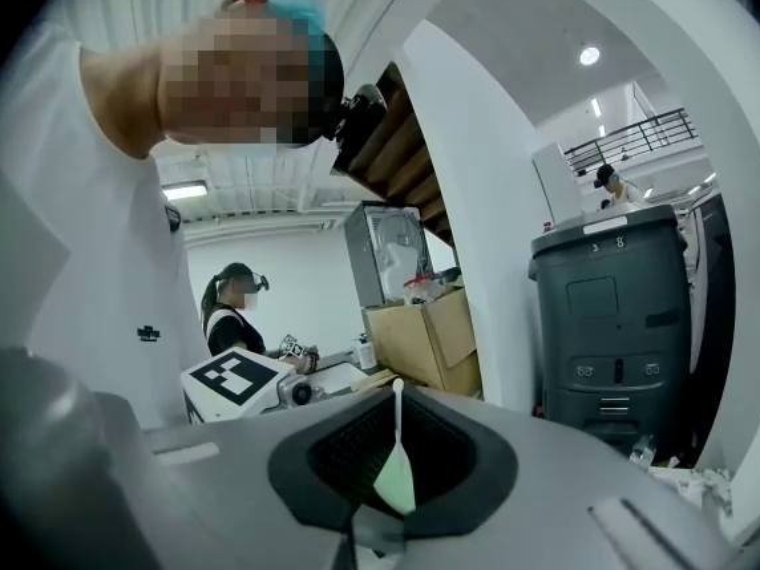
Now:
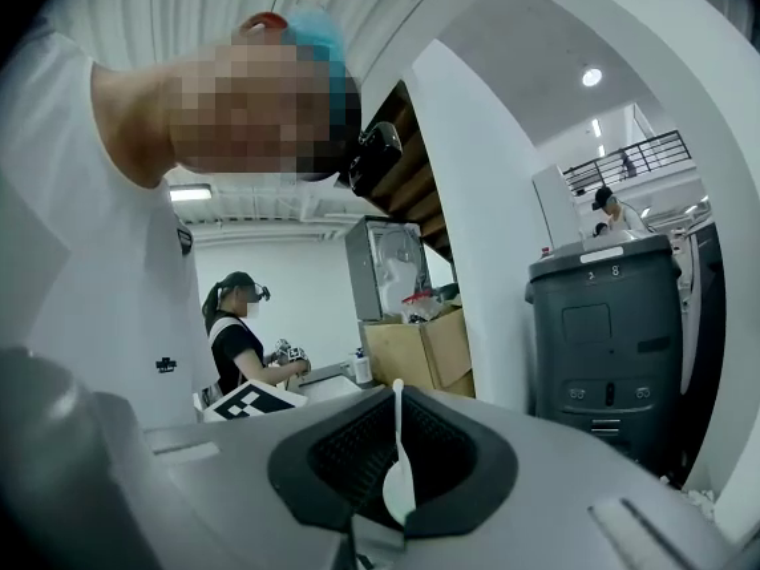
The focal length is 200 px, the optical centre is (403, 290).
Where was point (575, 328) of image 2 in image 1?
[581, 303]
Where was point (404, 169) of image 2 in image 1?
[401, 153]
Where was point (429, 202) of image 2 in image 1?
[428, 185]
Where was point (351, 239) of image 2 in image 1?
[350, 227]
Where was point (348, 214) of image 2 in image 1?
[346, 202]
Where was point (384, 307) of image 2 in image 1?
[386, 292]
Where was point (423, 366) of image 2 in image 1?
[426, 347]
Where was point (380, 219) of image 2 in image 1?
[378, 204]
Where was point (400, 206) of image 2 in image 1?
[398, 190]
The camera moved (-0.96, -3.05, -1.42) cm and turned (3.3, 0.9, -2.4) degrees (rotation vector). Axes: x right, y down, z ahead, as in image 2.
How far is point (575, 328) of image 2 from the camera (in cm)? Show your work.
Same point in image 1: (581, 303)
Lens distortion: too large to triangulate
Estimated depth ≈ 54.1 cm
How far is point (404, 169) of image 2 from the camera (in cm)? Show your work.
Same point in image 1: (401, 153)
Lens distortion: too large to triangulate
Estimated depth ≈ 182.3 cm
